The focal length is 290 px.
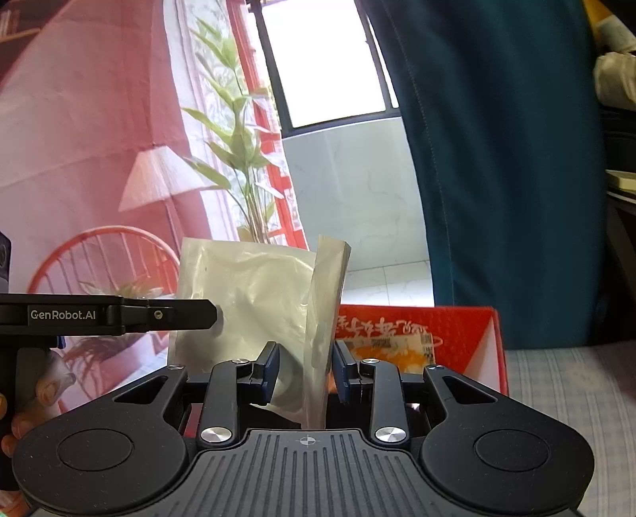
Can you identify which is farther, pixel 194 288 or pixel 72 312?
pixel 194 288

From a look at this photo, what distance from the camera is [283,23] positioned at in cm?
158.2

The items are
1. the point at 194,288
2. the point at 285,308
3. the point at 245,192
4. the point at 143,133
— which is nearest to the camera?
the point at 285,308

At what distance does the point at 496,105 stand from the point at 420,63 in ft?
0.359

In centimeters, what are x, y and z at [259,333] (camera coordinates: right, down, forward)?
(-2.3, 2.9, 15.3)

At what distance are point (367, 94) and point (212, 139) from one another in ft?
4.897

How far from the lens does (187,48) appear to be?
58.6cm

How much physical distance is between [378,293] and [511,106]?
1.536 m

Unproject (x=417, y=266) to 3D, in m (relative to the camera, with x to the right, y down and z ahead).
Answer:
(0.768, -0.080, 1.905)

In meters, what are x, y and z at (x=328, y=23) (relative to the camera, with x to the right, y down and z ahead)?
(0.174, -1.806, 1.523)

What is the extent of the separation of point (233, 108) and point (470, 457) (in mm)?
920

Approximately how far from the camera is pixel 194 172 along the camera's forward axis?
2.194ft

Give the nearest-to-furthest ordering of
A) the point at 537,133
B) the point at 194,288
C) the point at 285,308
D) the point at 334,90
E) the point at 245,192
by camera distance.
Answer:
the point at 285,308 < the point at 194,288 < the point at 537,133 < the point at 245,192 < the point at 334,90

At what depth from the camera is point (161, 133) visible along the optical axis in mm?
576

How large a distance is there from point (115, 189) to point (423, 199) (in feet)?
1.860

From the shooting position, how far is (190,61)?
604 mm

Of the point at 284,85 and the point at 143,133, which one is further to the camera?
the point at 284,85

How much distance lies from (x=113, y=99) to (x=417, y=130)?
60.3 centimetres

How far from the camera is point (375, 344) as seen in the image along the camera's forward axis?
35.2 centimetres

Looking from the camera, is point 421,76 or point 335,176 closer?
point 421,76

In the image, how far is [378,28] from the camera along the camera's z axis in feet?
0.919

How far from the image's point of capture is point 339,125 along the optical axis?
1.775 meters

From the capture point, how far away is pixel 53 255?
15.70 inches
